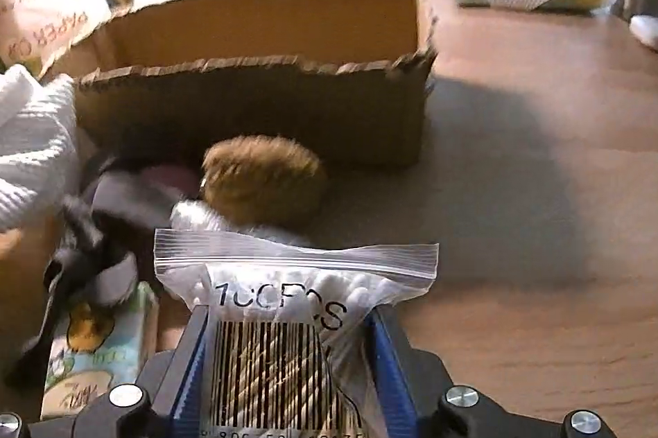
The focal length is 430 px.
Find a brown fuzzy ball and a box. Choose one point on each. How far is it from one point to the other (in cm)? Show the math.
Brown fuzzy ball: pixel (264, 180), depth ≈ 16.8 cm
Box: pixel (257, 97), depth ≈ 21.0 cm
Offset across the image ≈ 4.5 cm
Depth offset = 21.0 - 16.8 = 4.2 cm
Straight-line distance = √(offset across the image² + depth offset²) = √(4.5² + 4.2²) = 6.2 cm
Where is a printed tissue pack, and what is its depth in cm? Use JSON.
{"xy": [98, 353], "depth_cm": 15.2}
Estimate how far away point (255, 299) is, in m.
0.108
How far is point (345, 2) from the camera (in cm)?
28.3
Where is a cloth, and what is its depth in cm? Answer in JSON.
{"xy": [21, 152], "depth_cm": 19.0}
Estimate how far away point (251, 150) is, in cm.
16.7
